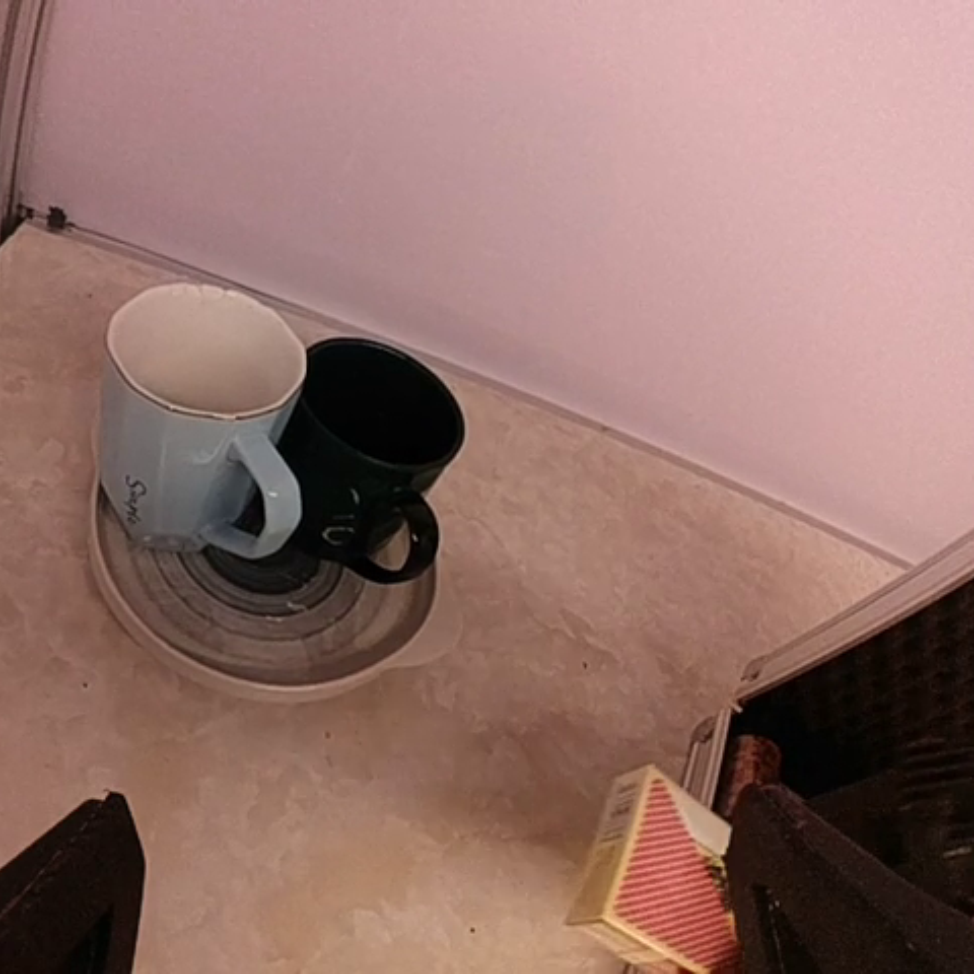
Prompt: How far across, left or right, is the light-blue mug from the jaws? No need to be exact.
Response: left by 10 centimetres

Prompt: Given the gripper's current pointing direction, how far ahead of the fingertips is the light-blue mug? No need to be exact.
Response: about 24 centimetres

